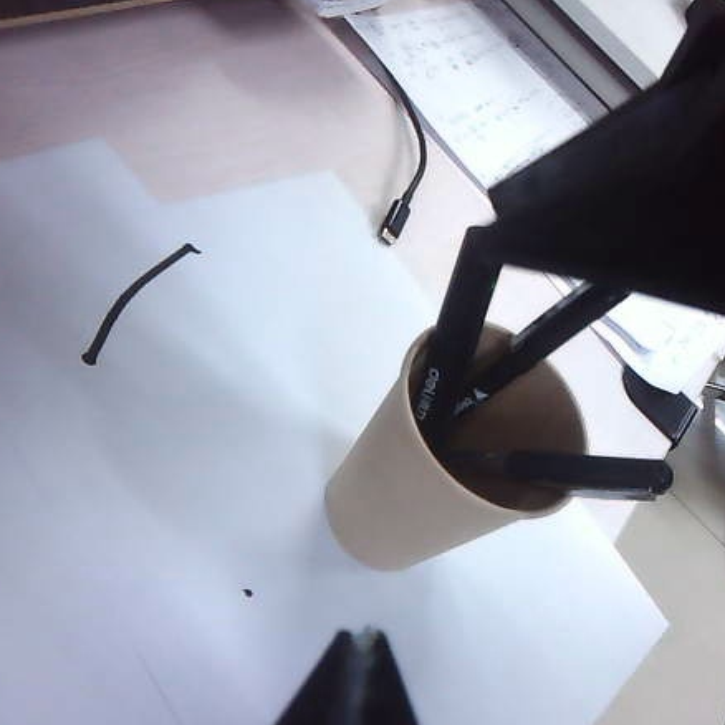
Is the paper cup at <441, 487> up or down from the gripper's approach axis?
down
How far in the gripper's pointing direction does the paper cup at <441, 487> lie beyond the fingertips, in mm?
about 124 mm
